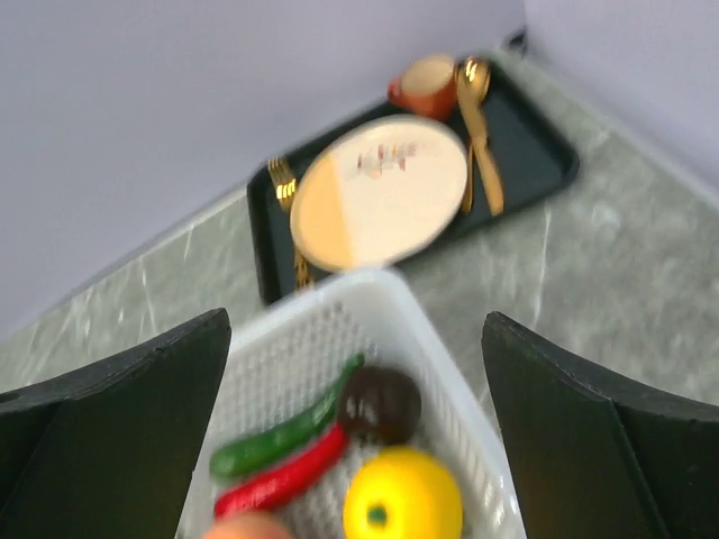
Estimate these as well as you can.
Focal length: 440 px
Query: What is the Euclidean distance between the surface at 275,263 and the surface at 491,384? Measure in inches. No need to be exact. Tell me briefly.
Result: From the surface at 275,263 to the surface at 491,384 it is 16 inches.
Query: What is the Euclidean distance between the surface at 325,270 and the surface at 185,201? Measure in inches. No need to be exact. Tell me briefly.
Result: From the surface at 325,270 to the surface at 185,201 it is 10 inches.
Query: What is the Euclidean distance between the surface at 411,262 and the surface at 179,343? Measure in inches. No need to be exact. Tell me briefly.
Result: From the surface at 411,262 to the surface at 179,343 it is 13 inches.
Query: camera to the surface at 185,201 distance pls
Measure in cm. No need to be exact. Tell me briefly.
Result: In camera coordinates, the surface at 185,201 has a depth of 61 centimetres.
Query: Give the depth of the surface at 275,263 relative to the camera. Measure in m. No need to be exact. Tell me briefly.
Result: The distance between the lens and the surface at 275,263 is 0.51 metres.
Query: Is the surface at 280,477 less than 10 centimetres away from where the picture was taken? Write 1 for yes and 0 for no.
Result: 0
